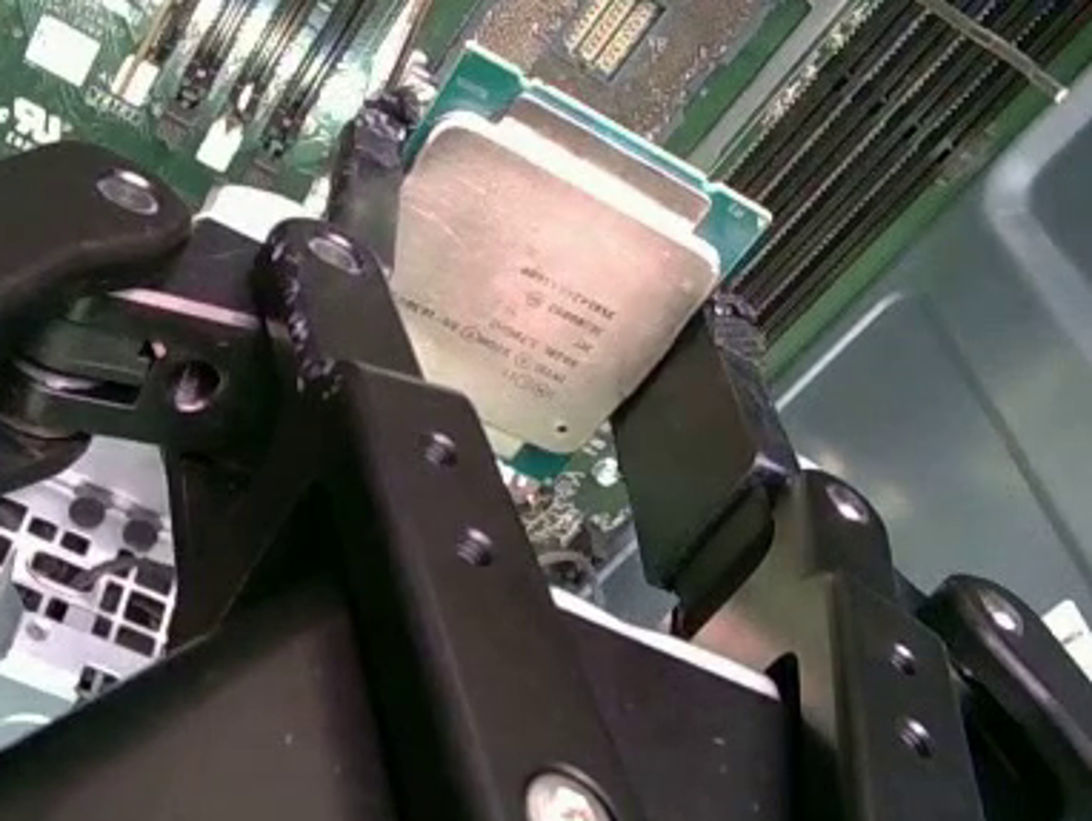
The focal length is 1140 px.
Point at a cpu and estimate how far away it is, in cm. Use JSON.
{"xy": [564, 261], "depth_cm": 14.4}
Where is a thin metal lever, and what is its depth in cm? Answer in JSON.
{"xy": [964, 30], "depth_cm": 23.4}
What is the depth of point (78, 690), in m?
0.236
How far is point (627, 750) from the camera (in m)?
0.080
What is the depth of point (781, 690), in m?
0.097
